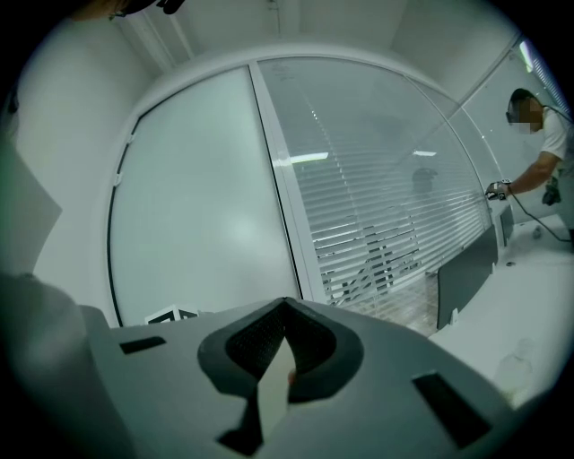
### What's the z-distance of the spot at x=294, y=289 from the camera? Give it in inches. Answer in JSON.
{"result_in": 13.9}

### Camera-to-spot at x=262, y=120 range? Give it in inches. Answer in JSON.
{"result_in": 15.9}

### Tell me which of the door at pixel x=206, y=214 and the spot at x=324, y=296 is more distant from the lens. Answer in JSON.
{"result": "door at pixel x=206, y=214"}

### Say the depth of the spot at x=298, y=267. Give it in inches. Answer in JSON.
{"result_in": 12.9}

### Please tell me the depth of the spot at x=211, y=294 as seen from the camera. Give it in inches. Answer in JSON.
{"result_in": 13.8}

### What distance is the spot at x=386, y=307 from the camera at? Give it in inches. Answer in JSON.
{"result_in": 12.7}

